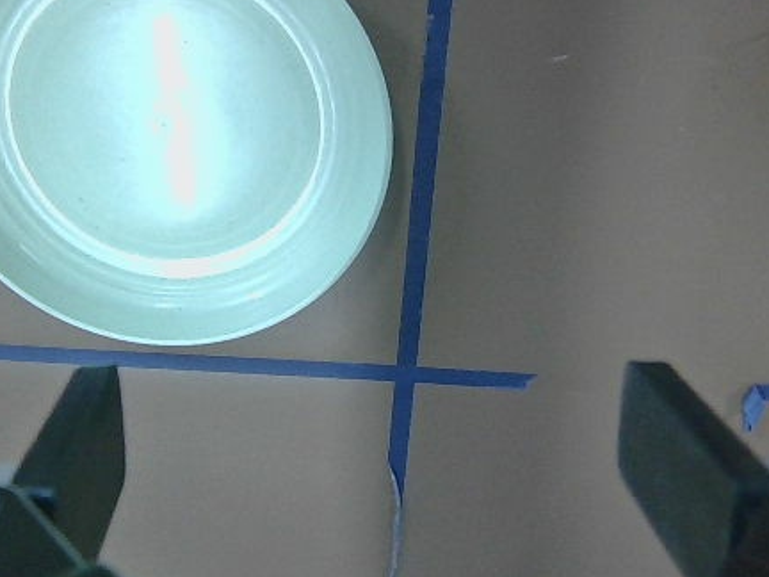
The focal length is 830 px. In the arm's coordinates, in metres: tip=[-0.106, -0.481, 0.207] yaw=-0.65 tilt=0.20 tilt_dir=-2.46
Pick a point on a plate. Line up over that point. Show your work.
Plate: pixel (150, 102)
Where the gripper would land: (370, 93)
Error right in the image ≈ -0.094 m
Error up in the image ≈ -0.009 m
Image right, in the arm's axes = (cos(yaw), sin(yaw)) = (cos(-0.65), sin(-0.65)) = (0.796, -0.605)
Image up, in the arm's axes = (-sin(yaw), cos(yaw)) = (0.605, 0.796)
Move = error right * image right + error up * image up = -0.094 * (0.796, -0.605) + (-0.009) * (0.605, 0.796) = (-0.080, 0.050) m
New position = tip + move = (-0.106, -0.481) + (-0.080, 0.050) = (-0.186, -0.431) m
Length of the move = sqrt((-0.080)^2 + 0.050^2) = 0.094 m
Lined up before moving (within 0.02 m)? 0.094 >= 0.02, so no
